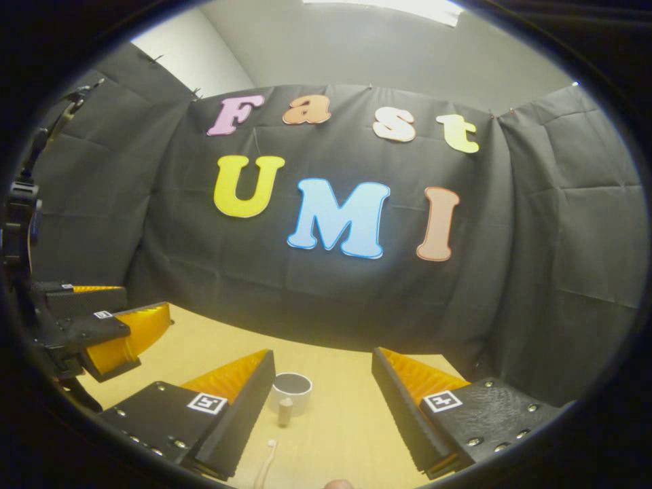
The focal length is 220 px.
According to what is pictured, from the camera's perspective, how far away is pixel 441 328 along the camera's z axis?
27.60 inches

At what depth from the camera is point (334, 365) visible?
1.836ft

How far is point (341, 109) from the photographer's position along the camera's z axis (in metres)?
0.821

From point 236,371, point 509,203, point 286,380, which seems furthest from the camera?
point 509,203

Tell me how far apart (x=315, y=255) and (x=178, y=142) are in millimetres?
1037

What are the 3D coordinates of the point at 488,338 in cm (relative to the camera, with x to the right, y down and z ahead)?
(68.1, 43.9, 64.3)

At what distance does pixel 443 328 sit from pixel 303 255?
0.629 m

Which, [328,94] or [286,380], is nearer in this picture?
[286,380]

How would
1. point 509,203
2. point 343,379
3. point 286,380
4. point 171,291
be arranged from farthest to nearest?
1. point 171,291
2. point 509,203
3. point 343,379
4. point 286,380

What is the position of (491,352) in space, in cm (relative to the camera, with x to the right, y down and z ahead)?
(67.7, 49.2, 59.3)

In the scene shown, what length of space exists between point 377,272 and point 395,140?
23.78 inches

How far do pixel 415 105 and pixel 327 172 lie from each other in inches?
23.88

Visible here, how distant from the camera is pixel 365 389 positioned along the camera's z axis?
44.0cm

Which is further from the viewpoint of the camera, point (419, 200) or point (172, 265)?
point (172, 265)

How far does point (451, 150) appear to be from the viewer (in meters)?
0.731

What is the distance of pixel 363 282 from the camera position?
2.478 ft

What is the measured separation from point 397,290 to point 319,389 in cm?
46.5

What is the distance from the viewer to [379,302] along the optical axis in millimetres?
745

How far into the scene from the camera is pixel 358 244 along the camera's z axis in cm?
76.0

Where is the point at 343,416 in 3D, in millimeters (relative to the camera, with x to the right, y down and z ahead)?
(36, 418, 328)

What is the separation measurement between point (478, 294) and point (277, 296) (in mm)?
782

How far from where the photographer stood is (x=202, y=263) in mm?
846
